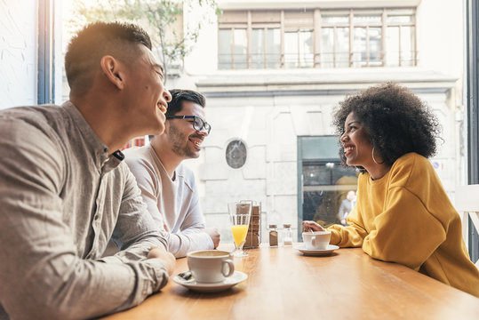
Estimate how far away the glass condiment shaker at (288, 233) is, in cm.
162.4
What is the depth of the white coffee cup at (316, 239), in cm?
135.3
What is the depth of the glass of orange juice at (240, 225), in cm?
134.3
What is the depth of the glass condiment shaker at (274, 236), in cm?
159.5
